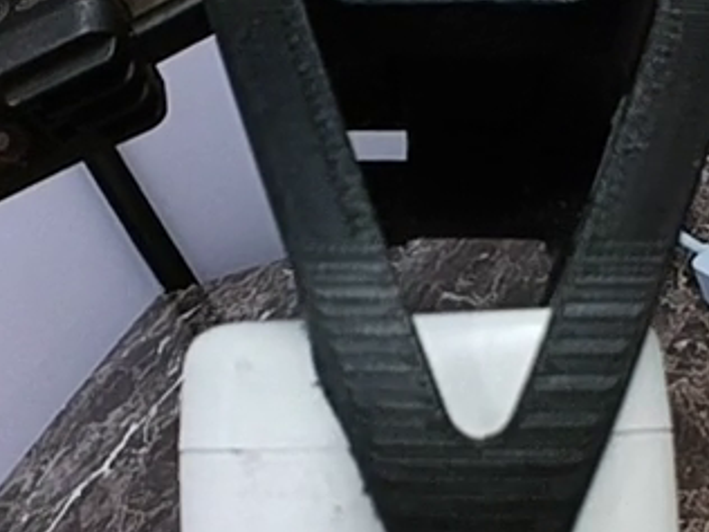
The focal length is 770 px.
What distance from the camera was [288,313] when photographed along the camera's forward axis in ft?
2.067

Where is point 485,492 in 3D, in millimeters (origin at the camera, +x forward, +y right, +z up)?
(67, 12, -21)

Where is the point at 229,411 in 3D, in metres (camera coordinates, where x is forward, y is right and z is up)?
(0.081, -0.013, -0.016)

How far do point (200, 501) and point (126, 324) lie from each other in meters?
0.801

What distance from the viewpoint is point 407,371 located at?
6.8 centimetres

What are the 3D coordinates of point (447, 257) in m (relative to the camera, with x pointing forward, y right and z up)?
(0.573, 0.070, 0.007)

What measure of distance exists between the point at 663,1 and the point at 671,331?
0.338 meters

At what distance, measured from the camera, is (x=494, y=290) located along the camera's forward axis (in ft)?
1.641

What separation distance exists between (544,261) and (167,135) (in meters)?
0.484

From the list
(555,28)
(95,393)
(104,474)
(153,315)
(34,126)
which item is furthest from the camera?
(153,315)

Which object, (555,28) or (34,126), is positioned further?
(34,126)

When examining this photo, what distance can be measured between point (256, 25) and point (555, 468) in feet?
0.166

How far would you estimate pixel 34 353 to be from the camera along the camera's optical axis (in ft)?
2.370

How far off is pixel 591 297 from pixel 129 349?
0.728 m

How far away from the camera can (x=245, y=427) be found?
8.0 cm

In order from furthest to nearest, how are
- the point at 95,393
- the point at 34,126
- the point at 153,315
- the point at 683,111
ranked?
the point at 153,315 → the point at 95,393 → the point at 34,126 → the point at 683,111

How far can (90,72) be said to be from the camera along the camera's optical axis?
12.6 cm

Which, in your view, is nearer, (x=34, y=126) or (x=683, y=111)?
(x=683, y=111)

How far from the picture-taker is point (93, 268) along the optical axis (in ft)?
2.680

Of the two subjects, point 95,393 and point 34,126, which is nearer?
point 34,126

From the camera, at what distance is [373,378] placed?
0.224ft

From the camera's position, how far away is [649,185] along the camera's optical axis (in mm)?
67
